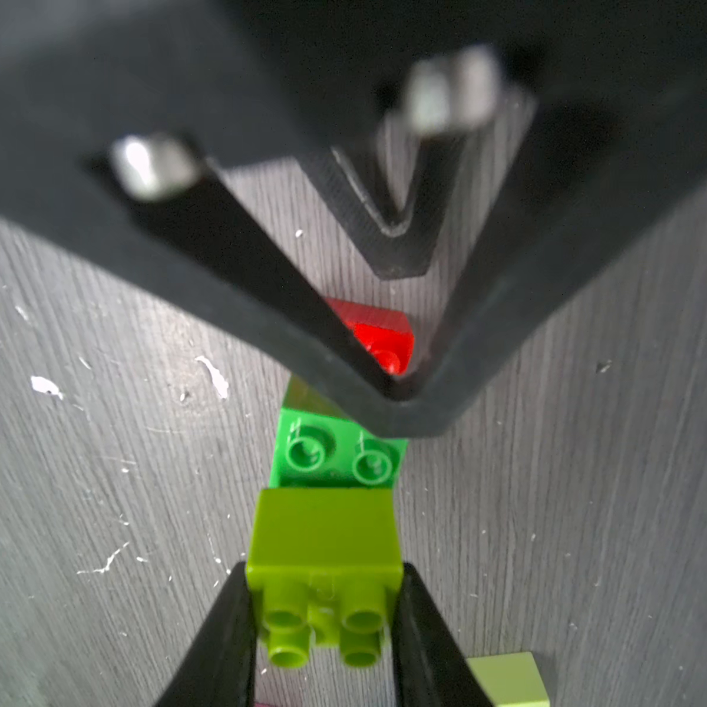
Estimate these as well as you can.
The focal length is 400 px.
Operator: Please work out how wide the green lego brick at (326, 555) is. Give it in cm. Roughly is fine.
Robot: 3 centimeters
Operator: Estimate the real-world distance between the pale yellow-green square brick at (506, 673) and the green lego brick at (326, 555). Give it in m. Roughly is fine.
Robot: 0.15 meters
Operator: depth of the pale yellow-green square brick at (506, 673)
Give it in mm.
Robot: 175 millimeters
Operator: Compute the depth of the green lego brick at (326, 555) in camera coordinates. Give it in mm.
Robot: 81 millimeters
